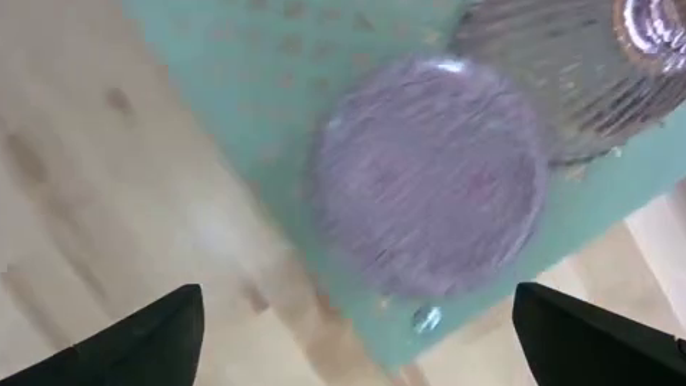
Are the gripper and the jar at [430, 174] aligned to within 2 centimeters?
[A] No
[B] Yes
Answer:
A
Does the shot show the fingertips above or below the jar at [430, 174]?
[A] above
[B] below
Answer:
B
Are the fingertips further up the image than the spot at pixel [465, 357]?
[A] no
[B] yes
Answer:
B
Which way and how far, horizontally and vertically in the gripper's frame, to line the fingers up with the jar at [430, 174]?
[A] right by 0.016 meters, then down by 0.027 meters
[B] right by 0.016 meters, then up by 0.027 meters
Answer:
B
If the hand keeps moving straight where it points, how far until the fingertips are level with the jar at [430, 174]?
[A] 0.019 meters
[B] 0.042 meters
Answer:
A
